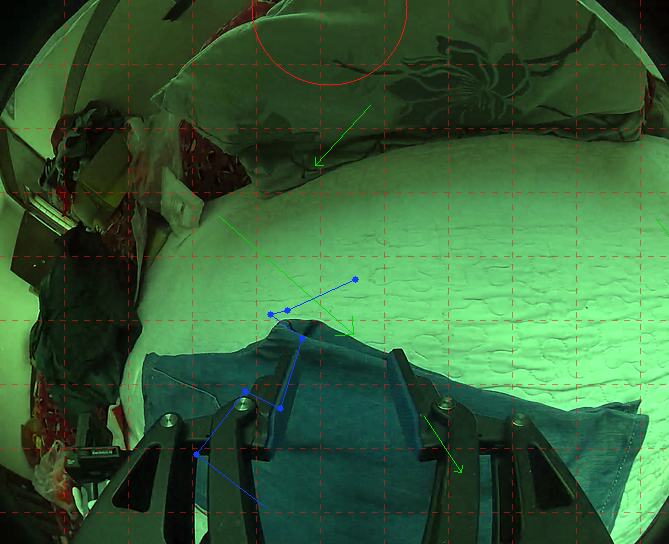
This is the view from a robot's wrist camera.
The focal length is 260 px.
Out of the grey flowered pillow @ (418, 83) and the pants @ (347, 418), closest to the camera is the pants.
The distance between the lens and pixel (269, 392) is 3.3 inches.
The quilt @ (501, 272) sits 6.7 inches from the camera.
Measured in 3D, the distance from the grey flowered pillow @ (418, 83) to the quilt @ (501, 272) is 7.7 inches.
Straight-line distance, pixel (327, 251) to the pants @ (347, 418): 6.6 inches.
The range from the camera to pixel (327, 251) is 10.6 inches.
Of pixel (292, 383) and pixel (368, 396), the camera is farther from pixel (368, 396).
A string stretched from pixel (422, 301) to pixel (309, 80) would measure 9.7 inches.
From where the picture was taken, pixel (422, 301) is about 7.6 inches away.
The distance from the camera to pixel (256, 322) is 10.8 inches.
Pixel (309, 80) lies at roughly 8.0 inches from the camera.
